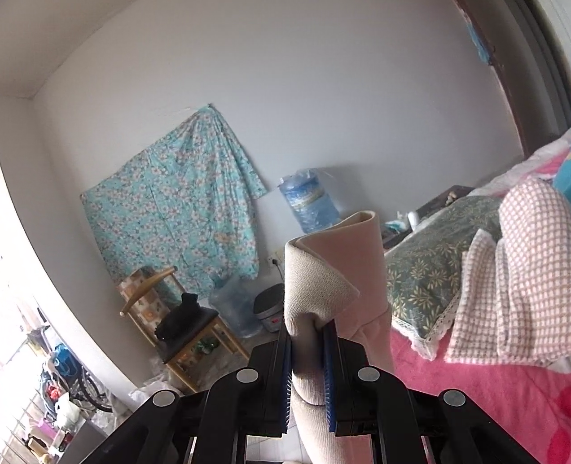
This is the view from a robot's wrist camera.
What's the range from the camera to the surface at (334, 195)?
1.83m

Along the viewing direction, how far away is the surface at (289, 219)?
1.87m

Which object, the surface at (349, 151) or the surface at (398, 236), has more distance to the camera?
the surface at (349, 151)

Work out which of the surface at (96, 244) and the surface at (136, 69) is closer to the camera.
the surface at (136, 69)

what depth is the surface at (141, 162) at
1.69m

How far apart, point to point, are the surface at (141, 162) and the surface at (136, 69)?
0.72m

